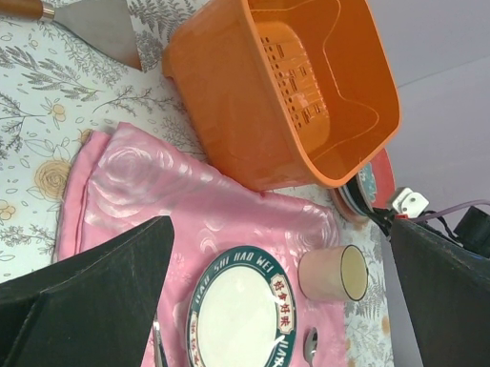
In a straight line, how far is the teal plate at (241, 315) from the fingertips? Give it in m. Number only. 0.384
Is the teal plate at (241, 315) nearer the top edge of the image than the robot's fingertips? no
